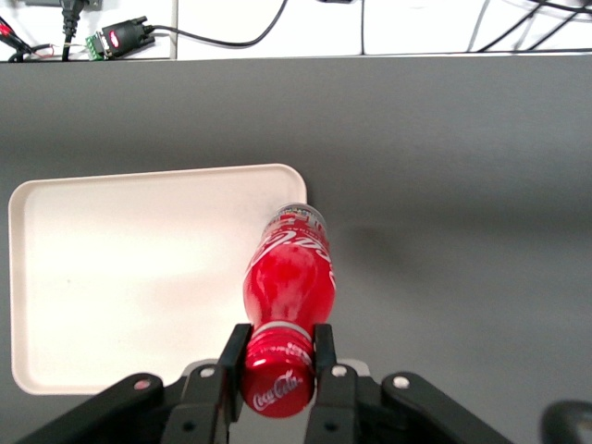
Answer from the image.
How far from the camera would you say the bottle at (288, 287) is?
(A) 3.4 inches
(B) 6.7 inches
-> (B)
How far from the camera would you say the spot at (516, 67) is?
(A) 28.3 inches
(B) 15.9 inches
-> (B)
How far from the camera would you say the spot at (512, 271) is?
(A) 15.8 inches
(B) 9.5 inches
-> (A)
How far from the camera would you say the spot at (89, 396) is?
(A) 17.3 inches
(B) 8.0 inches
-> (A)
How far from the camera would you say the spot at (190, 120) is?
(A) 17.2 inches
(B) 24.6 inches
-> (A)
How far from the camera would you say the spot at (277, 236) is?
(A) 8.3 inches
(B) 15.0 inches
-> (A)
